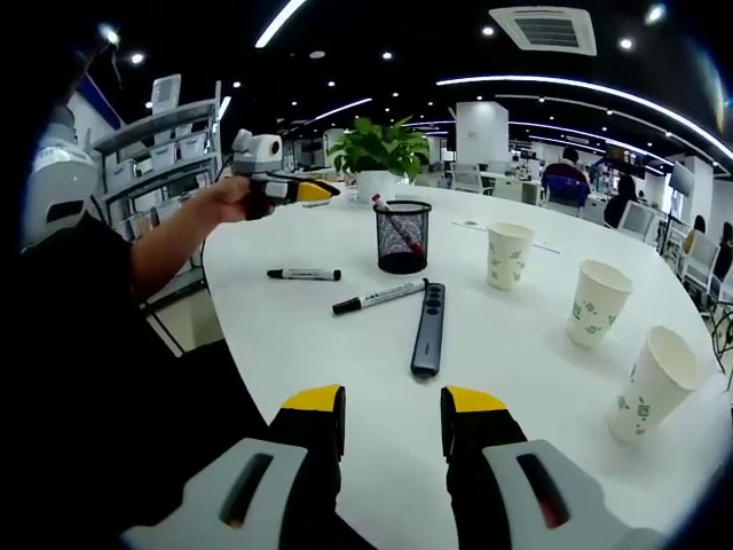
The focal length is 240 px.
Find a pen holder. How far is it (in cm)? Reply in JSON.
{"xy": [401, 224], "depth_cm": 33.6}
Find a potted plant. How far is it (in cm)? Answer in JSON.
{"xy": [380, 155], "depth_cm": 73.9}
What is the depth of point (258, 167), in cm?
31.0
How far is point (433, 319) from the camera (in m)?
0.25
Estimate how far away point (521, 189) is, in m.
2.55
